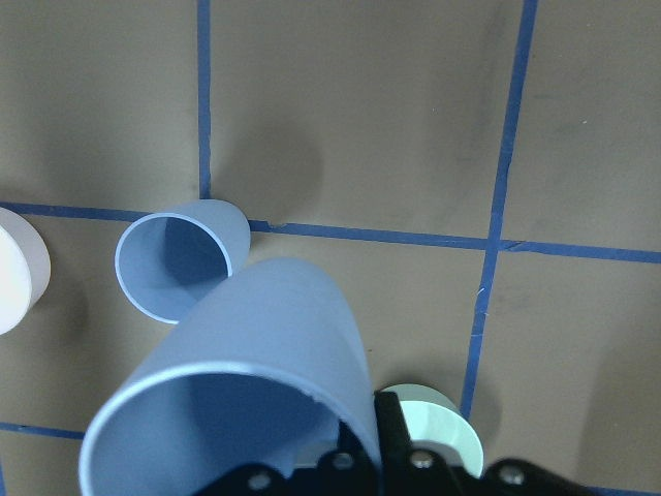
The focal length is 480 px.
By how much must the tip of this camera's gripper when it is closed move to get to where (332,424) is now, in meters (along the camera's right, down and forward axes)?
(-0.012, 0.007, 0.016)

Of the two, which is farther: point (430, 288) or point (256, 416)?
point (430, 288)

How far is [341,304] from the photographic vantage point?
7.82 inches

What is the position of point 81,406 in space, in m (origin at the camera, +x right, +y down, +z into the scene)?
(-0.253, 0.159, 0.481)

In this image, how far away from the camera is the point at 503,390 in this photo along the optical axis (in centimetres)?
43.6

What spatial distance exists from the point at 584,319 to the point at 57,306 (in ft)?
1.558

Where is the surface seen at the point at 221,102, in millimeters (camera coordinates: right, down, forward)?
(-89, -116, 384)

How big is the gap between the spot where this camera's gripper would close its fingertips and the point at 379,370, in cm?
28.7

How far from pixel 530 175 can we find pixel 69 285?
0.414 meters

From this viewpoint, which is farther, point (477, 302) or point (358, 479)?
point (477, 302)

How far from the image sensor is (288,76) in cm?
37.4

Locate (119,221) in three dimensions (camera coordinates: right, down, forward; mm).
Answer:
(-187, -23, 420)

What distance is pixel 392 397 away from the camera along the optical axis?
0.152 metres

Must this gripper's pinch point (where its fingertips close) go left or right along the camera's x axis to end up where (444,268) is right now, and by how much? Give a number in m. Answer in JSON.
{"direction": "right", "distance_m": 0.083}

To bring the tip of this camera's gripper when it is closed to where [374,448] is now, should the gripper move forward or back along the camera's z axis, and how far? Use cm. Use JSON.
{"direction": "back", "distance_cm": 4.2}

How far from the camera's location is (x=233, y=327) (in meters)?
0.135

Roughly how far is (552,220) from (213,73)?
295 mm

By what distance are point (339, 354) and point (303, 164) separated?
27.0 cm

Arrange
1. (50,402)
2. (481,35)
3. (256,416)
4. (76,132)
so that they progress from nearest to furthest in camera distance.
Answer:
(256,416) < (481,35) < (76,132) < (50,402)

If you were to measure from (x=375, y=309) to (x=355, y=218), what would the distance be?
0.275 ft

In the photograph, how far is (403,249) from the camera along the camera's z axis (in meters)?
0.406

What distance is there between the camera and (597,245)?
15.38 inches

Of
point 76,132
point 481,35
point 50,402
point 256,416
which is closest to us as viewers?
point 256,416

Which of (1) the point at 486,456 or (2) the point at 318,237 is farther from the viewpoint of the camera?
(1) the point at 486,456

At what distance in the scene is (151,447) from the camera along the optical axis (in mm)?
152

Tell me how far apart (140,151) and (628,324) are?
437mm

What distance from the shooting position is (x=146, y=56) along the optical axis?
14.90 inches
